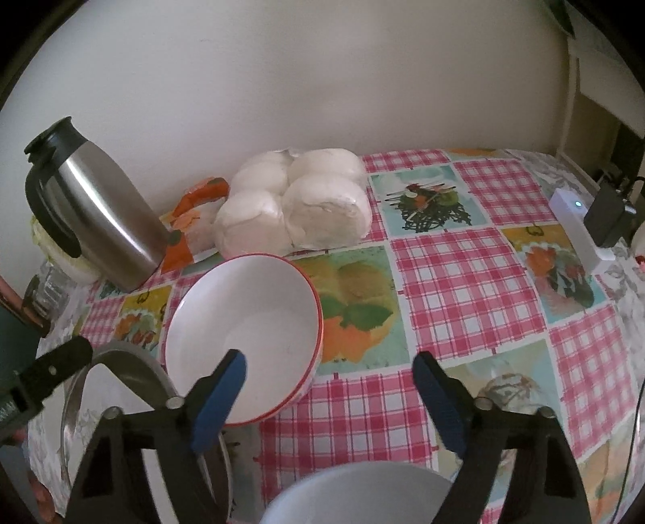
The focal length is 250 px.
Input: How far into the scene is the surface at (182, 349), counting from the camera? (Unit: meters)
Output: 0.151 meters
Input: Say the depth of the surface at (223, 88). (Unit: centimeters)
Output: 25.1 centimeters
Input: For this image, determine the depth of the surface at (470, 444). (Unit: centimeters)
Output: 5.2 centimeters
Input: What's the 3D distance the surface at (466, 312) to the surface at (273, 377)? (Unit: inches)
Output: 6.3 inches
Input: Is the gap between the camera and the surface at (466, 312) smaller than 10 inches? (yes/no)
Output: Yes
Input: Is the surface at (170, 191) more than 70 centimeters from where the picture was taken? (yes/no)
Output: No
